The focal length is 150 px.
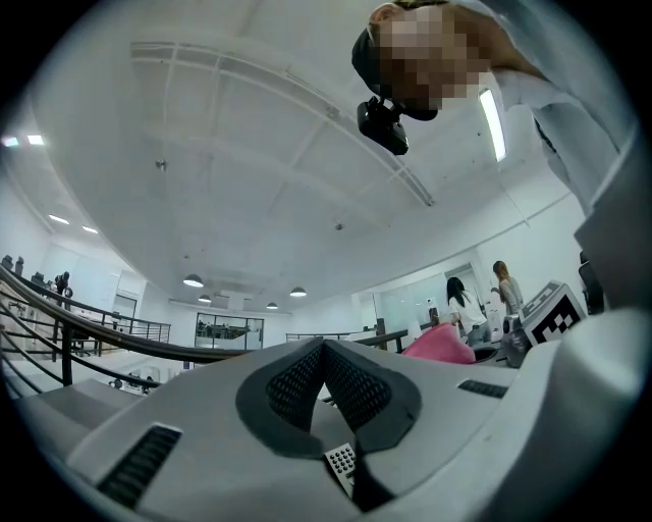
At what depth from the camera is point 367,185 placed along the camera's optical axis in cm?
270.5

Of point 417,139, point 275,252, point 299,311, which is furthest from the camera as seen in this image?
point 299,311

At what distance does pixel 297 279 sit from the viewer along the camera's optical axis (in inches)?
243.56

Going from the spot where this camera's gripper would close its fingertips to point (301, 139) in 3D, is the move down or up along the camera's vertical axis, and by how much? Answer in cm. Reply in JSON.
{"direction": "up", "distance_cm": 182.0}

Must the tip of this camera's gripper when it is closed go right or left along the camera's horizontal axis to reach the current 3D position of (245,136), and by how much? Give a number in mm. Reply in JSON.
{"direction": "left", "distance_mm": 1176}

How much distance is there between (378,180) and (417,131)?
43.12 inches

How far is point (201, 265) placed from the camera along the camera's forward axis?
4532 millimetres

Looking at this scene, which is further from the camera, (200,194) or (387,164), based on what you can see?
(200,194)

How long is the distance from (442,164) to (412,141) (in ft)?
2.671

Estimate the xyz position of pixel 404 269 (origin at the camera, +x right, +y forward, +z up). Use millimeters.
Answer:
(1729, 3170, -200)

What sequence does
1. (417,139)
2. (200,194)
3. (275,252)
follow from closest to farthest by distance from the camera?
(417,139)
(200,194)
(275,252)

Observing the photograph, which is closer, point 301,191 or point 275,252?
point 301,191

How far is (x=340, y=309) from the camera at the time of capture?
5102 millimetres

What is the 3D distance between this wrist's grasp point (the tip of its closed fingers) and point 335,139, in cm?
257.3

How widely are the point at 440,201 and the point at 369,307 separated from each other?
164.64 inches

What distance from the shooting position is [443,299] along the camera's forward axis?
3.824 m

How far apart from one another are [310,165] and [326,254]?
9.907ft

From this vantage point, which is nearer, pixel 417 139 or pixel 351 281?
pixel 417 139

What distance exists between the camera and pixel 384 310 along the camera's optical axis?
5301 millimetres

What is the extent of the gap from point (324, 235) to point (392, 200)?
74.13 inches

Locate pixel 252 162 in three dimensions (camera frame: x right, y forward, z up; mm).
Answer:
(-1175, 2071, 1558)

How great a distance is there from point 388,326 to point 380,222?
373.1 centimetres

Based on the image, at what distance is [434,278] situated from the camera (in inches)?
162.45

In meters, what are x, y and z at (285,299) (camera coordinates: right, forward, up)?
(-1.871, 6.900, -1.793)

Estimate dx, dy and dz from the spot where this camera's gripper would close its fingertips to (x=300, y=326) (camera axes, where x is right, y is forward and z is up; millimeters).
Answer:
(-1179, 6433, -2916)

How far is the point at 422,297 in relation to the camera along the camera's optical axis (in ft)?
14.237

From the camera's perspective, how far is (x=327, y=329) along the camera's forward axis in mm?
5347
